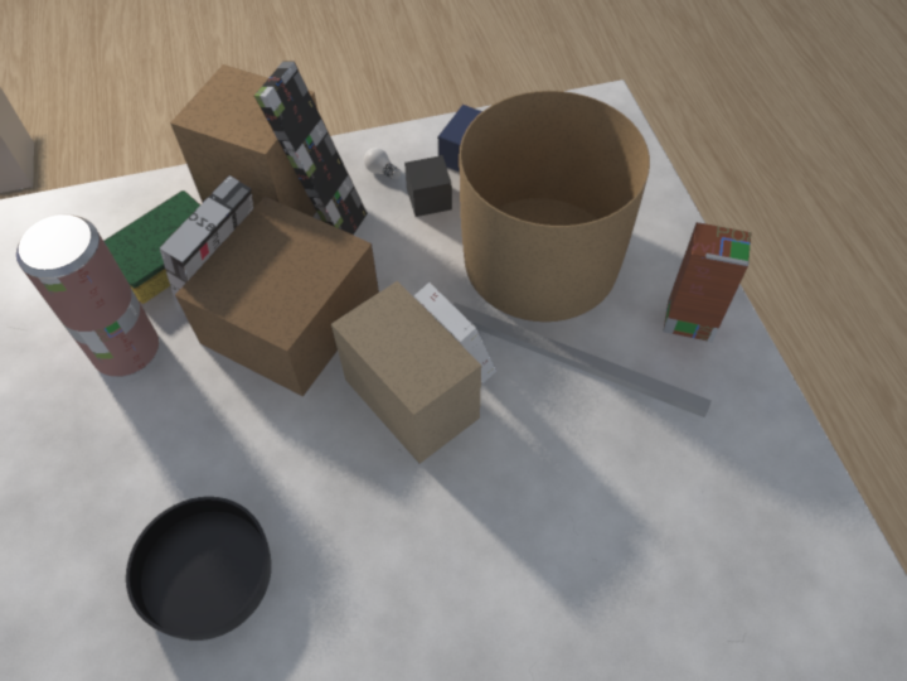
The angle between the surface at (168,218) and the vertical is 90 degrees.
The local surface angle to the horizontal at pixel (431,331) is 0 degrees.
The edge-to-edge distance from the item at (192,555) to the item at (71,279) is 0.128 m.
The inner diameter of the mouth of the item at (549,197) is 0.135 m.
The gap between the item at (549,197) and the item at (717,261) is 0.041 m.
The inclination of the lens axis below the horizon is 57 degrees.
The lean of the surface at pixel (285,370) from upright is 0 degrees.
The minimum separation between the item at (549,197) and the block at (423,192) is 0.026 m.
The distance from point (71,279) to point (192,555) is 0.199 m.
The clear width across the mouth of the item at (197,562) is 0.086 m.
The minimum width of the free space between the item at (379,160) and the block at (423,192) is 0.011 m.
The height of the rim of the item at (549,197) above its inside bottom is 0.116 m.
